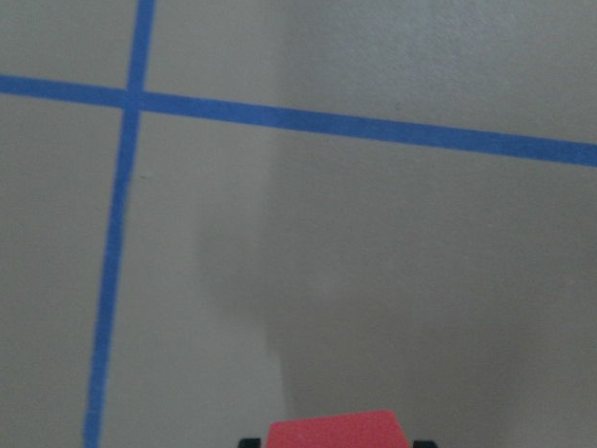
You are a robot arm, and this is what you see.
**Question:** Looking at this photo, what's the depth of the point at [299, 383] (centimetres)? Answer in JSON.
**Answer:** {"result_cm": 24.2}

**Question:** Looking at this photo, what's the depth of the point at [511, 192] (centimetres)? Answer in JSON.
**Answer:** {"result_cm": 22.3}

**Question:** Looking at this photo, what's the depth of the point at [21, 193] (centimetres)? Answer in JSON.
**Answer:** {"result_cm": 27.2}

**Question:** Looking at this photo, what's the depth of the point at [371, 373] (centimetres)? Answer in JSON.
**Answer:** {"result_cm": 23.5}

